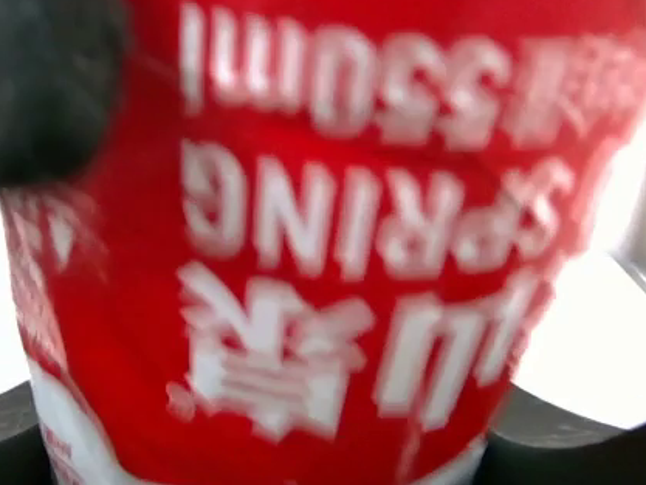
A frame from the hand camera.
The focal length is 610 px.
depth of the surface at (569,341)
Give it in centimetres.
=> I'd say 68.0 centimetres.
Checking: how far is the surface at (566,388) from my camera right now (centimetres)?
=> Depth: 62.6 centimetres.
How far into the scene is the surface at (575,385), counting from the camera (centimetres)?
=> The surface at (575,385) sits about 62.8 centimetres away.
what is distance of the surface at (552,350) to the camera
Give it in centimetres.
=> It's roughly 66.7 centimetres from the lens.
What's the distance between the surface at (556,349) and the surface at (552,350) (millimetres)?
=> About 6 millimetres.
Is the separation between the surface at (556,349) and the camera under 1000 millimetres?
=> yes
